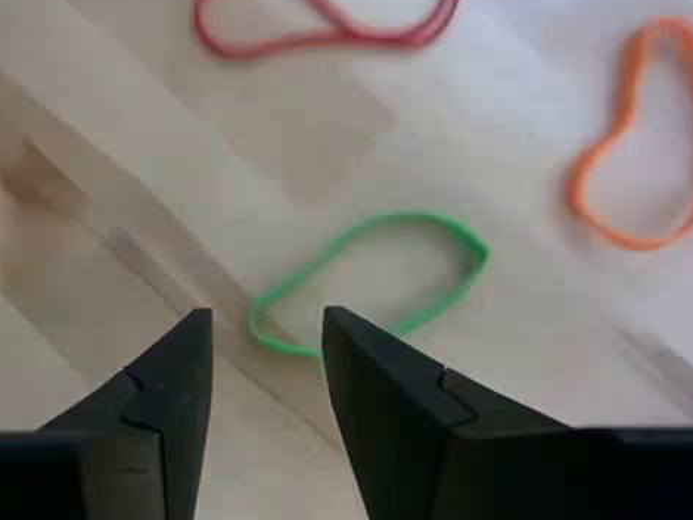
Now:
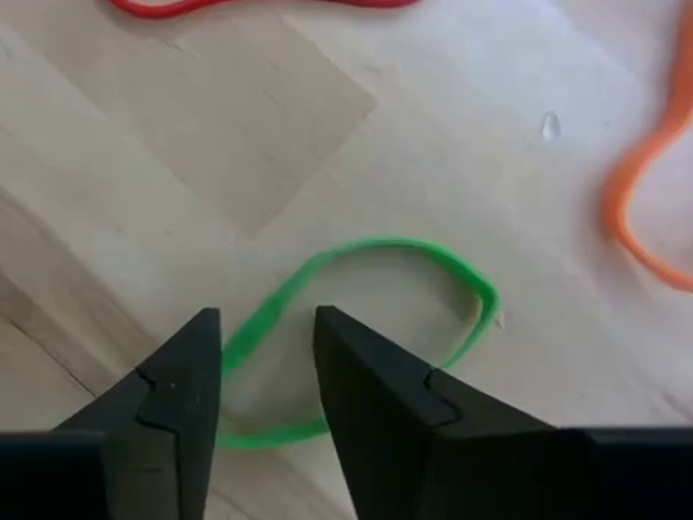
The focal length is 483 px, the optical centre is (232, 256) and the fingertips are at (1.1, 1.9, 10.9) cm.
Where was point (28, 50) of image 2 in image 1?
[150, 77]
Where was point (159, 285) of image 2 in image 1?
[239, 243]
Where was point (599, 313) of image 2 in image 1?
[565, 265]
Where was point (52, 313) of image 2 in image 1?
[161, 263]
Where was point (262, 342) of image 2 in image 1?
[306, 284]
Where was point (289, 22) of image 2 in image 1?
[334, 59]
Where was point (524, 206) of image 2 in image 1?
[508, 189]
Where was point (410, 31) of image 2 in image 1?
[425, 66]
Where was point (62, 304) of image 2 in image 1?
[169, 257]
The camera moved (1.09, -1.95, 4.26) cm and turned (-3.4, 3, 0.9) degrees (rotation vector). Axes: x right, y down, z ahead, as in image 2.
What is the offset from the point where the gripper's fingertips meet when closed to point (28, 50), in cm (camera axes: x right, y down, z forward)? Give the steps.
Same point in image 1: (150, 77)
Lens distortion: small
Corrected for the turn = (150, 77) rotated by (3.4, -3, -0.9) degrees = (118, 43)
Disparity in x = 118 − 28 = 90 px
Pixels from centre = 118 − 232 = -114 px
Depth = (focal length × move right − pixels from centre × move ahead) ÷ disparity = (483 × 1.09 − (-114) × 4.26) ÷ 90 = (526.47 − (-485.64)) ÷ 90 = 1012.11 ÷ 90 = 11.2 cm
Right of the camera = (x − centre x) × depth ÷ focal length = (28 − 232) × 11.2 ÷ 483 = -4.7 cm
Down from the camera = (y − centre y) × depth ÷ focal length = (50 − 256) × 11.2 ÷ 483 = -4.8 cm
From the fingertips = (right, down, depth) − fingertips = (-4.7, -4.8, 11.2) − (1.1, 1.9, 10.9) = (-5.8, -6.7, 0.3) cm
Would closing now pinch that exact spot? no
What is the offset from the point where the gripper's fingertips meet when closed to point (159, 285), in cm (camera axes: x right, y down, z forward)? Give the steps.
Same point in image 1: (239, 243)
Lens distortion: small
Corrected for the turn = (239, 243) rotated by (3.4, -3, -0.9) degrees = (213, 214)
Disparity in y = 214 − 285 = -71 px
Pixels from centre = 214 − 256 = -42 px
Depth = (focal length × move down − pixels from centre × move ahead) ÷ disparity = (483 × (-1.95) − (-42) × 4.26) ÷ (-71) = (-941.85 − (-178.92)) ÷ (-71) = -762.93 ÷ (-71) = 10.7 cm
Right of the camera = (x − centre x) × depth ÷ focal length = (159 − 232) × 10.7 ÷ 483 = -1.6 cm
Down from the camera = (y − centre y) × depth ÷ focal length = (285 − 256) × 10.7 ÷ 483 = 0.6 cm
From the fingertips = (right, down, depth) − fingertips = (-1.6, 0.6, 10.7) − (1.1, 1.9, 10.9) = (-2.7, -1.3, -0.2) cm
Would closing now pinch that exact spot? maybe
